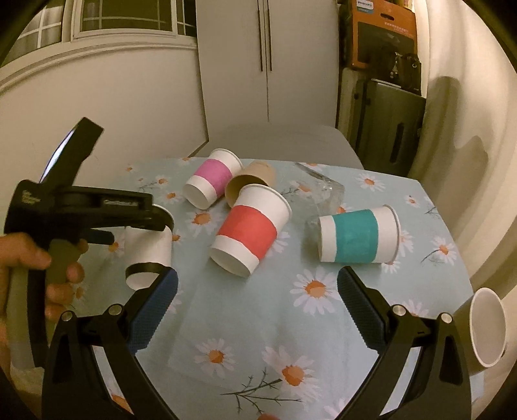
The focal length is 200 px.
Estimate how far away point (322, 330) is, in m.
0.168
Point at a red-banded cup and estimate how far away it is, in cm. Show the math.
Position in the image: (261, 212)
Edge pixels: (223, 267), (274, 190)
Span in the image = √((274 − 223)² + (267 − 190)²) = 92 px
Actual span ≈ 10.6 cm
Depth = focal length × actual span ÷ span in the image = 200 × 10.6 ÷ 92 = 23.0 cm
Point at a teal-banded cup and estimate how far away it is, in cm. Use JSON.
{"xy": [361, 235], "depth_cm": 18.8}
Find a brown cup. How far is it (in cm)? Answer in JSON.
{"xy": [261, 172], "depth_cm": 27.8}
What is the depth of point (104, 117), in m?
0.590
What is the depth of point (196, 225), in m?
0.293
